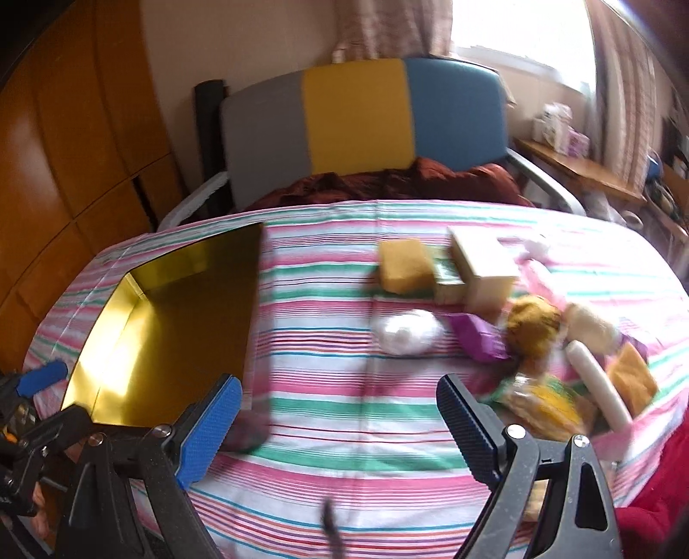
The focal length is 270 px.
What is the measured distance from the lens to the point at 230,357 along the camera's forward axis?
255 millimetres

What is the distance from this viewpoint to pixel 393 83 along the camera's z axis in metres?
0.683

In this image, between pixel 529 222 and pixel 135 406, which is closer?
pixel 135 406

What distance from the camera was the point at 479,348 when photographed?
191 millimetres

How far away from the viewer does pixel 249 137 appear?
867 mm

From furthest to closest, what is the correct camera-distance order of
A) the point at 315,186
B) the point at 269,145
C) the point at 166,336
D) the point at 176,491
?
the point at 269,145 > the point at 315,186 > the point at 166,336 > the point at 176,491

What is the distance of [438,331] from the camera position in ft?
0.741

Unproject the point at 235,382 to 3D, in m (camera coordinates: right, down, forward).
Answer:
(-0.045, 0.037, 0.107)

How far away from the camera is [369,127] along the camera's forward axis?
785mm

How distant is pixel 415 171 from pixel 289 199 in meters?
0.372

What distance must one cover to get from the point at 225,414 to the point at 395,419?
139mm

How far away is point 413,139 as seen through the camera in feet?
2.564

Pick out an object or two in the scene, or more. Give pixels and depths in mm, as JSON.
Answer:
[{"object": "cream carton", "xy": [482, 267], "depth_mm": 231}]

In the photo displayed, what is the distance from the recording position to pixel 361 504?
0.468ft

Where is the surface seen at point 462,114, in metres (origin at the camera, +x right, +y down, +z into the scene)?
(0.442, -0.662, 0.694)

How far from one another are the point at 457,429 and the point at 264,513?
0.156 meters

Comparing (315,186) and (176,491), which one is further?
(315,186)

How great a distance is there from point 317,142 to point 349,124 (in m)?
0.135
